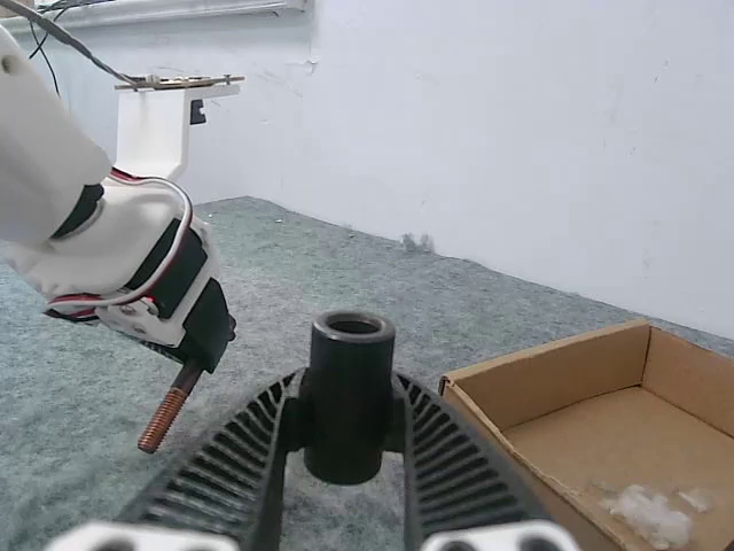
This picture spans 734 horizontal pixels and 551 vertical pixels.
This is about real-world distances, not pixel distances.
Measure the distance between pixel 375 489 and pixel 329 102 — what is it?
53.0 cm

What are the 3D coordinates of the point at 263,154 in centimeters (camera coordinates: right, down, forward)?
(-16.7, -17.7, 75.3)

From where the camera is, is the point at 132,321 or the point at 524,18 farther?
the point at 524,18

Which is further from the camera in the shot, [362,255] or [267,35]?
[267,35]

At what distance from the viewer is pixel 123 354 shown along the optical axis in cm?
32.9

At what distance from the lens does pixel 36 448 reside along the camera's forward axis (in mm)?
240

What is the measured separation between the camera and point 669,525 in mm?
216

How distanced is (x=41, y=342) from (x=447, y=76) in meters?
0.432

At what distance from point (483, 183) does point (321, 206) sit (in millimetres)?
248

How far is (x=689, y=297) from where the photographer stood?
1.445ft

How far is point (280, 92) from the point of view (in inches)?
27.52

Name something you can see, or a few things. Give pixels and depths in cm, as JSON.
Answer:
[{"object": "upright sleeve", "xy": [350, 346], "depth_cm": 10.7}]

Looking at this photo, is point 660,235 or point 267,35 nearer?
point 660,235

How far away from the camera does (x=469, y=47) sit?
51.3cm

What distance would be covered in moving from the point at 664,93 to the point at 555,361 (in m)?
0.270

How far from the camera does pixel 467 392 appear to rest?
0.245 meters

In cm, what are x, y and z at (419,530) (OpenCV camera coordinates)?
(0.6, 3.8, 7.8)

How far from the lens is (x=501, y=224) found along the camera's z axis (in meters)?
0.539
